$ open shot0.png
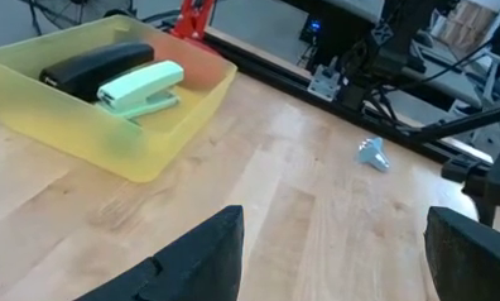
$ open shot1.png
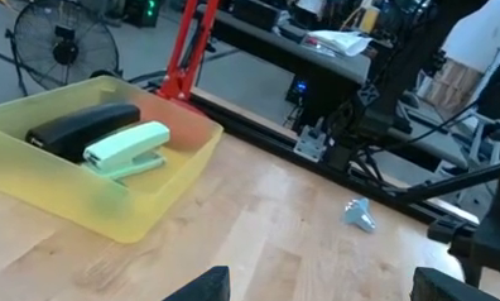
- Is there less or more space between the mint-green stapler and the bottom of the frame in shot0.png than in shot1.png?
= more
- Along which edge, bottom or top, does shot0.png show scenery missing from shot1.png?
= bottom
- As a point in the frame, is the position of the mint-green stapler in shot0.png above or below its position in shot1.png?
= above
